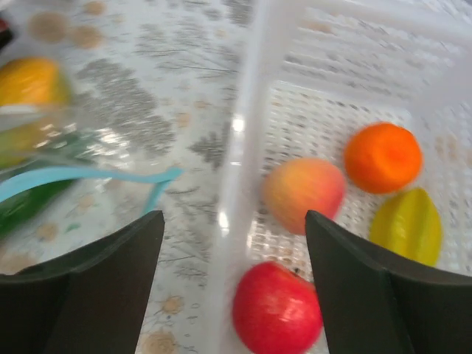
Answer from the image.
**During a left-to-right gripper sweep in the camera's view, is the yellow-orange fake fruit at <300, 186> reached after or before the gripper's present spot?**
after

**Between the white basket at <333, 66> and the image centre, which has the smaller pixel x-coordinate, the centre or the object?**
the centre

